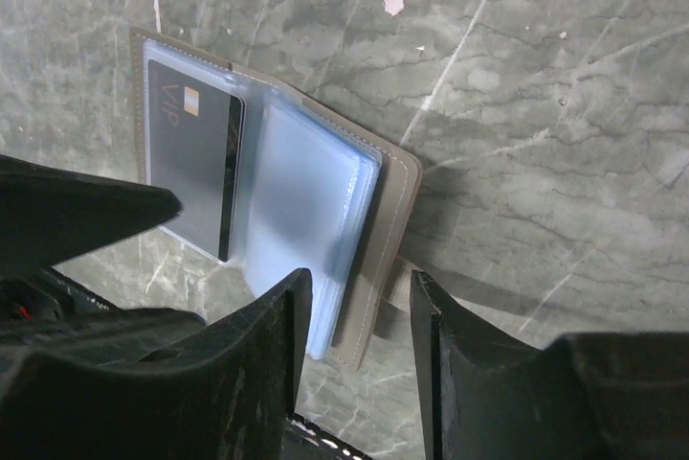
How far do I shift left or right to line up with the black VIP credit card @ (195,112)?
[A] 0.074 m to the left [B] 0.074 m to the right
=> A
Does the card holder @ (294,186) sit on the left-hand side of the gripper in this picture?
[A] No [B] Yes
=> B
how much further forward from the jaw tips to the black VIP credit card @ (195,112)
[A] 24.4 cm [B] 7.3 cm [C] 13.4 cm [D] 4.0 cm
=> B
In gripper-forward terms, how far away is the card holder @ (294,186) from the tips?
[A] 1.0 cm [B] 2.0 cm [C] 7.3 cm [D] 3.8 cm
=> D
